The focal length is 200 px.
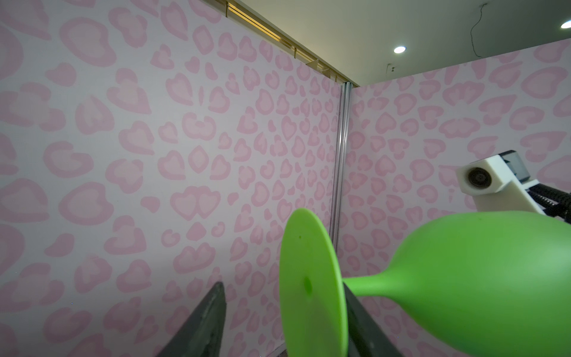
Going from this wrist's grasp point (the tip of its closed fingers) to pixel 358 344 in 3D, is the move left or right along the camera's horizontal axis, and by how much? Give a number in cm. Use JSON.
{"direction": "right", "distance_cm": 2.8}

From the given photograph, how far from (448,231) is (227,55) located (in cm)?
56.7

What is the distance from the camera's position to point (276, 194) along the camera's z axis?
669 millimetres

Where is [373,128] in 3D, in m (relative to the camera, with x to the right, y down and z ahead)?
(0.381, -0.186, 0.797)

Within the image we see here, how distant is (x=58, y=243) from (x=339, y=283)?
18.60 inches

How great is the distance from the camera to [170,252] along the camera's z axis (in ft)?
1.492

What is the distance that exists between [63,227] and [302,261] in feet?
1.455

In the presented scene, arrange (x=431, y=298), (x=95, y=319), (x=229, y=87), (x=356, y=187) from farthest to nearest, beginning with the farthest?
1. (x=356, y=187)
2. (x=229, y=87)
3. (x=95, y=319)
4. (x=431, y=298)

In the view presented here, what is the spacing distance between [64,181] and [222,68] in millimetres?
388

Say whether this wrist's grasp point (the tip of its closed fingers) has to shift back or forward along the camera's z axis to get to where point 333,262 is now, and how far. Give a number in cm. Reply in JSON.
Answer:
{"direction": "back", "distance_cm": 1.8}

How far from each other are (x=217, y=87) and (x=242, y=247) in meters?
0.416

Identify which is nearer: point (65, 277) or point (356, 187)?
point (65, 277)

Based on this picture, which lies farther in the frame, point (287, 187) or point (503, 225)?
point (287, 187)

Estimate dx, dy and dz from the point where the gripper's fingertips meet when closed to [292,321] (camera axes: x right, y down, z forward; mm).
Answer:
(9, 22, 15)

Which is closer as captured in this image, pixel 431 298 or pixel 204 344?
pixel 204 344

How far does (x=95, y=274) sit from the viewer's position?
36.8 cm

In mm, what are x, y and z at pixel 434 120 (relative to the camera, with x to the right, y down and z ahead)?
(521, -180, 661)

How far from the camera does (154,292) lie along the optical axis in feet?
1.435

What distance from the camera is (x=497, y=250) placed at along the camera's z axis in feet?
0.313

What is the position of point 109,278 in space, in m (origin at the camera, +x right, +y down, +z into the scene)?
(-0.322, 0.180, 0.383)

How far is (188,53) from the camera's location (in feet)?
1.492

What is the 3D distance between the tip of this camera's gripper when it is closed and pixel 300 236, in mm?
28

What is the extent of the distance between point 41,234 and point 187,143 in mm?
275

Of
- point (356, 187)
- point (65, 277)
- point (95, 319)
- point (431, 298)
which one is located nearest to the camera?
point (431, 298)

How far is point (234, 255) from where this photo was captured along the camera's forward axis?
1.877 feet

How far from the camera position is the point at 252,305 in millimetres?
626

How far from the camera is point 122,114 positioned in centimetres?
38.2
